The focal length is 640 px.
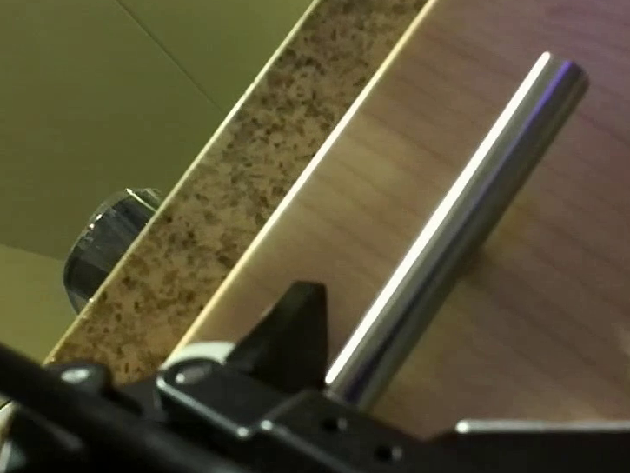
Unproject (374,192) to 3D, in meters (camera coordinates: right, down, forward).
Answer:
(0.016, -0.011, 0.164)

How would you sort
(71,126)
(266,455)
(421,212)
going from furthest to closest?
1. (71,126)
2. (421,212)
3. (266,455)

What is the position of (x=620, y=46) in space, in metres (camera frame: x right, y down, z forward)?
(0.078, -0.049, 0.156)

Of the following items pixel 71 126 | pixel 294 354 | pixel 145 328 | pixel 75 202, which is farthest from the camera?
pixel 75 202

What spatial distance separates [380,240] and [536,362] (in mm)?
48

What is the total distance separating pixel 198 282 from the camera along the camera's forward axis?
0.643ft

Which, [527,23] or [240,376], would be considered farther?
[527,23]

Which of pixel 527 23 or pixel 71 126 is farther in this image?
pixel 71 126

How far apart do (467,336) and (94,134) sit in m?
3.632

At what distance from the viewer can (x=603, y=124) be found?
154 millimetres

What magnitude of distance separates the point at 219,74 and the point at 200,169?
3.922 m

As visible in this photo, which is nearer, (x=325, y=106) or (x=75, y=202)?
(x=325, y=106)

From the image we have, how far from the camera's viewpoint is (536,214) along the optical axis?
0.506 ft

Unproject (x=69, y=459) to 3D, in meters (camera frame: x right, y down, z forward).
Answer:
(-0.033, 0.030, 0.091)

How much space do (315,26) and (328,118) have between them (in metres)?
0.032

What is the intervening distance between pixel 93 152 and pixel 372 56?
3.655 m

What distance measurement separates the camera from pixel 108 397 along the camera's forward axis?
0.104m

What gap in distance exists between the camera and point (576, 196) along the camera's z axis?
6.01 inches

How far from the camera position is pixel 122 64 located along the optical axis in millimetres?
3363

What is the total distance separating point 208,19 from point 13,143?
120.7 cm

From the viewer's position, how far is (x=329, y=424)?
3.54 inches

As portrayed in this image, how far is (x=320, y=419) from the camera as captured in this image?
3.58 inches

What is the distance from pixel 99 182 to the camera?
3805 mm
